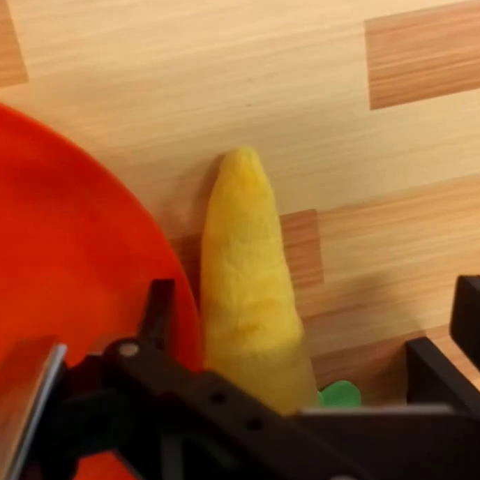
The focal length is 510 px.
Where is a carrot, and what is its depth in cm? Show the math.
Pixel: (248, 280)
Edge pixels: (199, 294), (290, 275)
Span in the image = √((290 - 199)² + (294 - 275)²) = 93 px
True span ≈ 3.3 cm
Distance from the camera = focal length × true span / span in the image = 510 × 3.3 / 93 = 18.1 cm
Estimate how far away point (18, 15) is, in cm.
16.1
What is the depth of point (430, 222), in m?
0.202
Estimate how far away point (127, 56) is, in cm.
17.0
